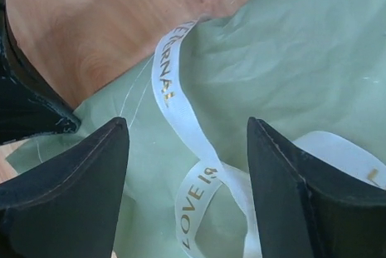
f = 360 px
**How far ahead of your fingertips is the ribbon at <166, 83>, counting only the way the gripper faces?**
about 5.7 cm

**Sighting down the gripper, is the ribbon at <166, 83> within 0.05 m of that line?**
yes

